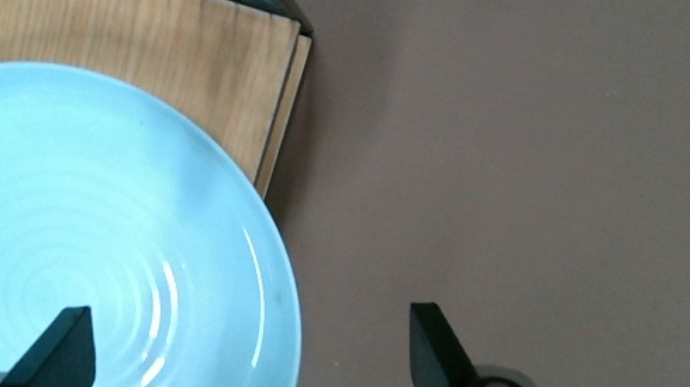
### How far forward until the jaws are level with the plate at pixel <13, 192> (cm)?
3.8 centimetres.

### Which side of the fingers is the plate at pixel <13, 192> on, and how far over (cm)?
Should be 8.9 centimetres to the left.

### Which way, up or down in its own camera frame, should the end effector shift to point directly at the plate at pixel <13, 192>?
Up from the camera's view.

